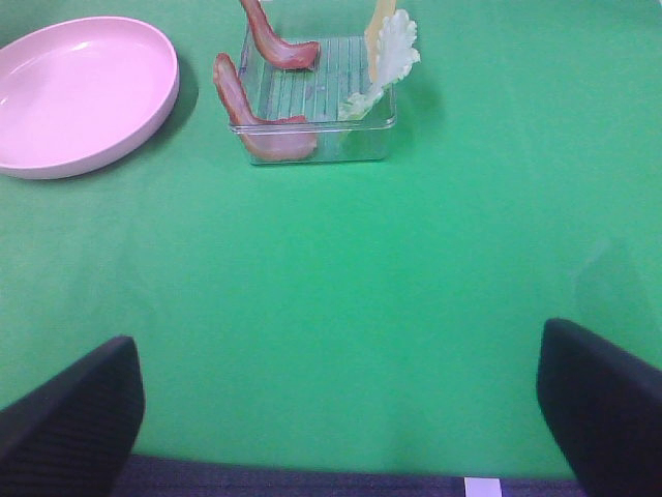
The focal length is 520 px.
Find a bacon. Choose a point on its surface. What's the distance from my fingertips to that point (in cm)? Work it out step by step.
Where the fingertips would meet: at (331, 363), depth ≈ 12.0 cm
Bacon: at (286, 56), depth ≈ 50.5 cm
Forward = object depth - fingertip depth = 50.5 - 12.0 = 38.5 cm
Right of the fingertips ≈ -4.4 cm
Down from the fingertips ≈ -19.9 cm
Total distance = √(forward² + right² + down²) = √(38.5² + (-4.4)² + (-19.9)²) = 43.6 cm
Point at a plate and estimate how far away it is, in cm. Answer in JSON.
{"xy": [90, 83], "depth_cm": 51.1}
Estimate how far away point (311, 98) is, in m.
0.483
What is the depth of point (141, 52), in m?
0.528
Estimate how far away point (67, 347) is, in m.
0.361
